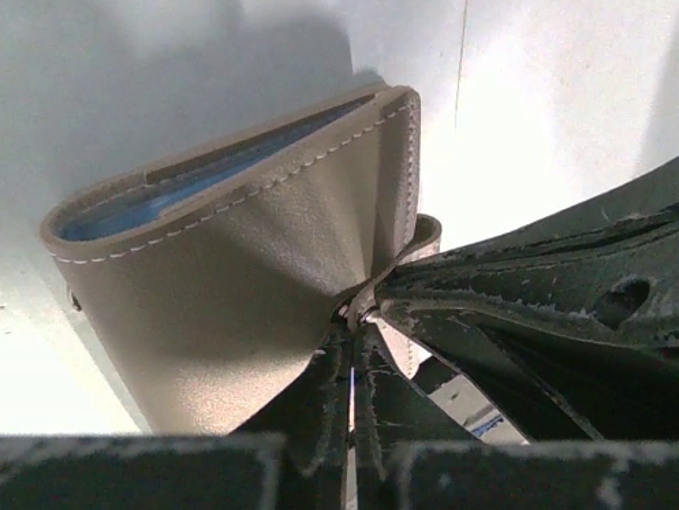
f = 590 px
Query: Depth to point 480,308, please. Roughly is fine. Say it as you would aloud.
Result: Eleven centimetres
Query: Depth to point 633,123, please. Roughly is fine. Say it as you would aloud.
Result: Twenty centimetres
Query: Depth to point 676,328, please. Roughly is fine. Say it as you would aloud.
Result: Seven centimetres
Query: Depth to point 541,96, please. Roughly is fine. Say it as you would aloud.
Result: Seventeen centimetres
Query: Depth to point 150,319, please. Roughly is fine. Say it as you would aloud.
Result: Eleven centimetres
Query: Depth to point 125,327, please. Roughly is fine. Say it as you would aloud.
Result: Eleven centimetres
